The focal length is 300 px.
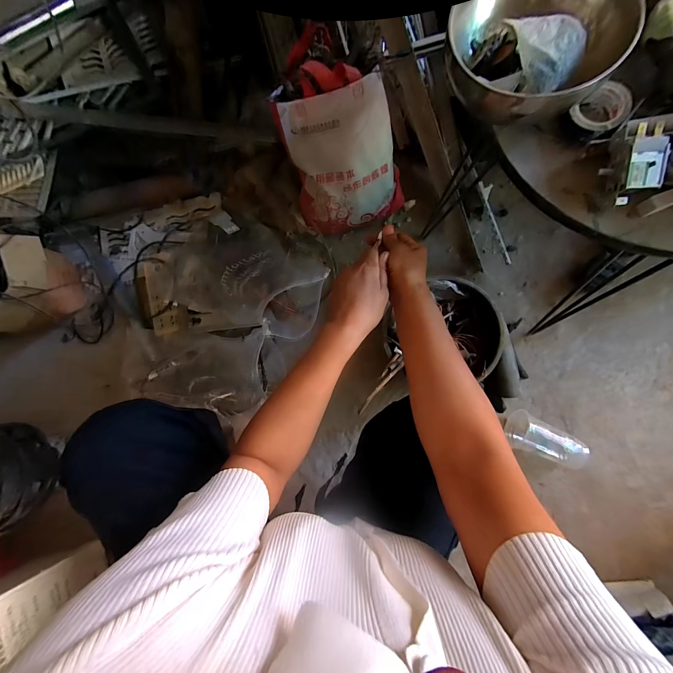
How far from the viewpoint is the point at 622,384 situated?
2.178 feet

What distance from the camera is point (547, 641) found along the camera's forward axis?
16.9 centimetres

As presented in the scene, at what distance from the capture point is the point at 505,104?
0.938ft

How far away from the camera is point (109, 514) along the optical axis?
1.190 feet

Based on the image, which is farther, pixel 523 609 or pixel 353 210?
pixel 353 210

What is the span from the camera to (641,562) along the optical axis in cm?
63.5

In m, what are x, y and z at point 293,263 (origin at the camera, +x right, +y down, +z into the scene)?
(-0.117, -0.199, 0.815)

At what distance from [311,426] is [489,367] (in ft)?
1.30

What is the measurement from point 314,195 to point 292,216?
0.12m

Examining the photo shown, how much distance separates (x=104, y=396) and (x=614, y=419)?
1.32 m

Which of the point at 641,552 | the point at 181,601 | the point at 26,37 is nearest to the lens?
the point at 181,601

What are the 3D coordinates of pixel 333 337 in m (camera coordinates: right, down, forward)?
(-0.004, 0.001, 0.361)

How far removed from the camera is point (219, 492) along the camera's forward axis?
254 mm

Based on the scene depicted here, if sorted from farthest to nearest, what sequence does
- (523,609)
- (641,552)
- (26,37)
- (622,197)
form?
(26,37)
(641,552)
(622,197)
(523,609)

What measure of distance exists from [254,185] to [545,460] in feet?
3.29

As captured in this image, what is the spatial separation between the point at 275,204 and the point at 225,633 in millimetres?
845

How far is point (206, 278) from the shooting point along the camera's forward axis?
2.430 feet

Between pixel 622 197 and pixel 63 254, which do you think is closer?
pixel 622 197

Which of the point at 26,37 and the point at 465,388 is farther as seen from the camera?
the point at 26,37

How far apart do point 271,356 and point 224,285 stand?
0.22 meters

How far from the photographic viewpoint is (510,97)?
280mm

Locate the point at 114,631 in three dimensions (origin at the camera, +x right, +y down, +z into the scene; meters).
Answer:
(-0.099, 0.131, 0.132)

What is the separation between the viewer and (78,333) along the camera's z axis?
2.926ft
